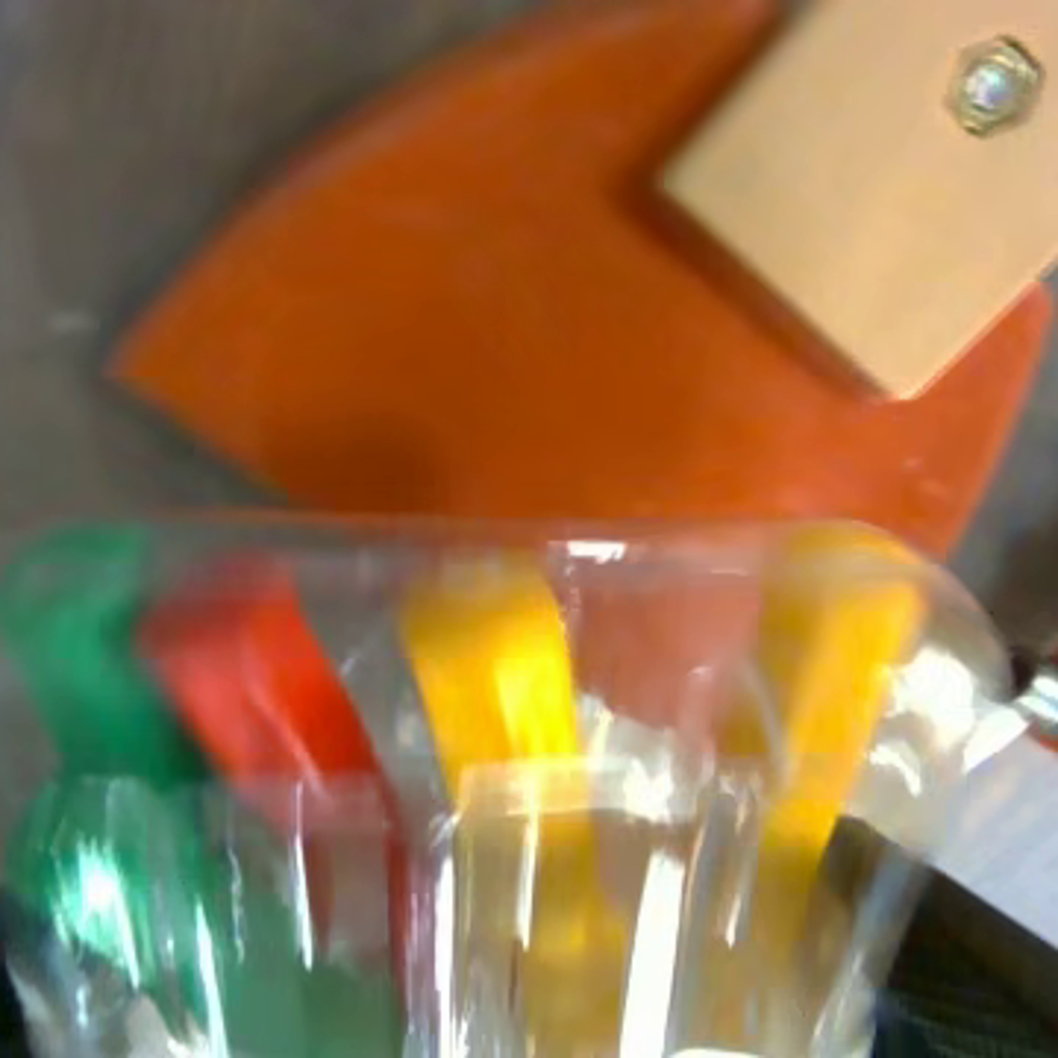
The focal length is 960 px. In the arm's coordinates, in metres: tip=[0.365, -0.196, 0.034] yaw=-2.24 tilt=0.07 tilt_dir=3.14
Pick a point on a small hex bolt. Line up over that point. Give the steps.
Small hex bolt: pixel (1000, 57)
Spot straight below the gripper: (459, 624)
Gap right in the picture ≈ 0.046 m
Gap up in the picture ≈ 0.072 m
Picture right, in the arm's axes = (cos(yaw), sin(yaw)) = (cos(-2.24), sin(-2.24)) = (-0.620, -0.784)
Picture up, in the arm's axes = (-sin(yaw), cos(yaw)) = (0.784, -0.620)
Move = gap right × picture right + gap up × picture up = 0.046 × (-0.620, -0.784) + 0.072 × (0.784, -0.620) = (0.028, -0.081) m
Goal = tip + move = (0.365, -0.196) + (0.028, -0.081) = (0.393, -0.277) m
Length of the move = √(0.028² + (-0.081)²) = 0.086 m
Lined up already (within 0.02 m)? 0.086 ≥ 0.02, so no
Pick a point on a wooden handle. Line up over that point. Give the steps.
Wooden handle: pixel (897, 218)
Spot straight below the gripper: (459, 624)
Gap right in the picture ≈ 0.040 m
Gap up in the picture ≈ 0.059 m
Picture right, in the arm's axes = (cos(yaw), sin(yaw)) = (cos(-2.24), sin(-2.24)) = (-0.620, -0.784)
Picture up, in the arm's axes = (-sin(yaw), cos(yaw)) = (0.784, -0.620)
Move = gap right × picture right + gap up × picture up = 0.040 × (-0.620, -0.784) + 0.059 × (0.784, -0.620) = (0.021, -0.068) m
Goal = tip + move = (0.365, -0.196) + (0.021, -0.068) = (0.386, -0.264) m
Length of the move = √(0.021² + (-0.068)²) = 0.071 m
Lined up already (within 0.02 m)? 0.071 ≥ 0.02, so no
